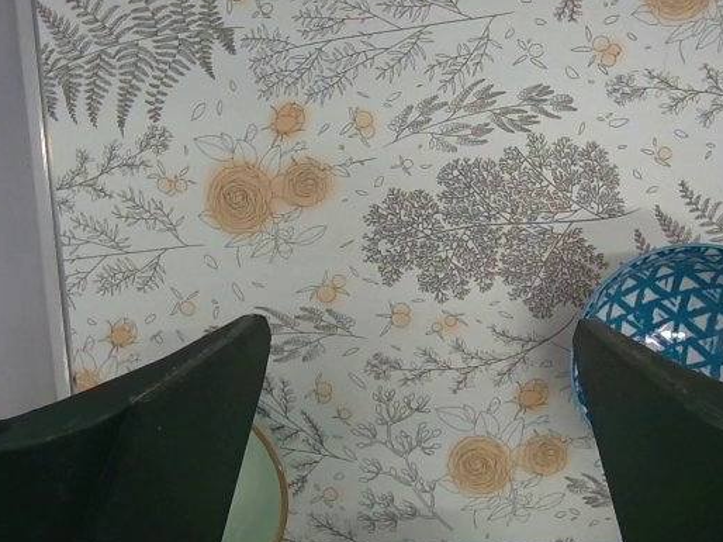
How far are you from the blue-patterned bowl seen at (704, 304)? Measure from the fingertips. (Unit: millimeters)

My estimate: 224 mm.

